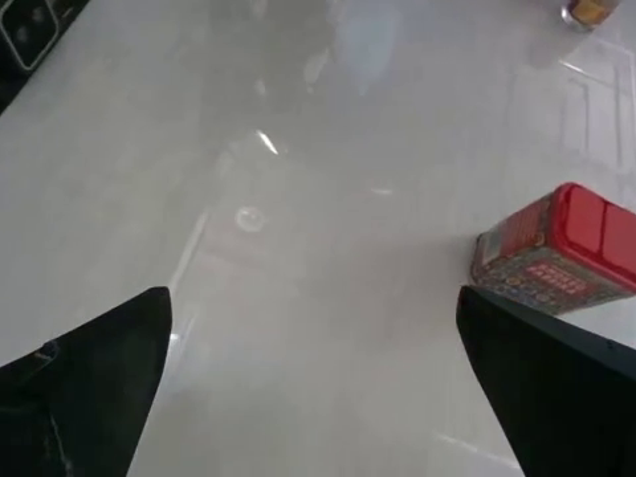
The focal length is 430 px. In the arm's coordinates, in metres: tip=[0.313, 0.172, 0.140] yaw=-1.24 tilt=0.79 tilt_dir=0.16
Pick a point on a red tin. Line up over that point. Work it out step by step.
Red tin: at (571, 249)
Spot straight below the gripper: (256, 375)
Error right in the image: about 0.159 m
Error up in the image: about 0.059 m
Image right, in the arm's axes = (cos(yaw), sin(yaw)) = (cos(-1.24), sin(-1.24)) = (0.325, -0.946)
Image up, in the arm's axes = (-sin(yaw), cos(yaw)) = (0.946, 0.325)
Move = error right * image right + error up * image up = 0.159 * (0.325, -0.946) + 0.059 * (0.946, 0.325) = (0.107, -0.131) m
New position = tip + move = (0.313, 0.172) + (0.107, -0.131) = (0.420, 0.041) m
Length of the move = sqrt(0.107^2 + (-0.131)^2) = 0.169 m
Lined up already (within 0.02 m)? 0.169 >= 0.02, so no
